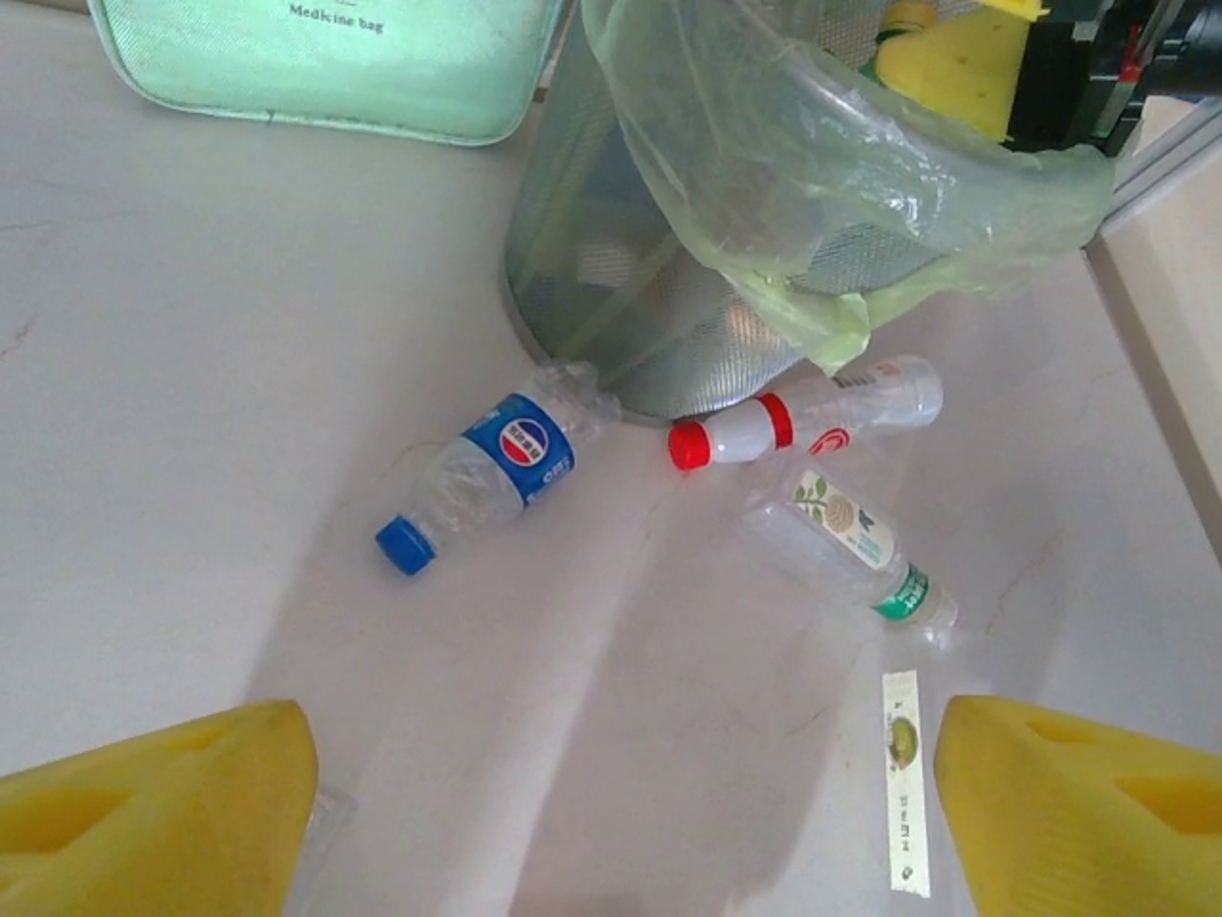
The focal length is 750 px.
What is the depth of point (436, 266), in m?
0.506
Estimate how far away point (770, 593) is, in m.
0.496
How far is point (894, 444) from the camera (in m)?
0.587
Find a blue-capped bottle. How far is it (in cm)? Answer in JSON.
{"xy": [524, 444], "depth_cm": 41.4}
